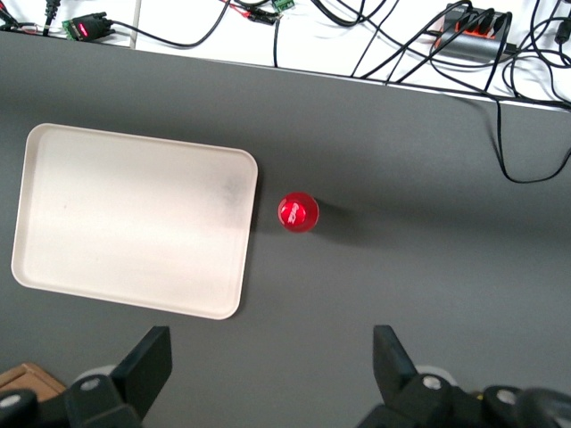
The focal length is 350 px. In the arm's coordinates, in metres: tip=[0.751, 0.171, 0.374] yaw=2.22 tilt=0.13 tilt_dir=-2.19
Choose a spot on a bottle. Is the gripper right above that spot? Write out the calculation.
Bottle: pixel (298, 211)
Where the gripper would land: (295, 248)
Offset right in the picture ≈ 0.010 m
Offset up in the picture ≈ 0.056 m
Picture right, in the arm's axes = (cos(yaw), sin(yaw)) = (cos(2.22), sin(2.22)) = (-0.605, 0.797)
Picture up, in the arm's axes = (-sin(yaw), cos(yaw)) = (-0.797, -0.605)
Move = offset right * picture right + offset up * picture up = 0.010 * (-0.605, 0.797) + 0.056 * (-0.797, -0.605) = (-0.051, -0.026) m
New position = tip + move = (0.751, 0.171) + (-0.051, -0.026) = (0.700, 0.145) m
Distance to move = sqrt((-0.051)^2 + (-0.026)^2) = 0.057 m
Lined up (within 0.02 m)? 0.057 >= 0.02, so no
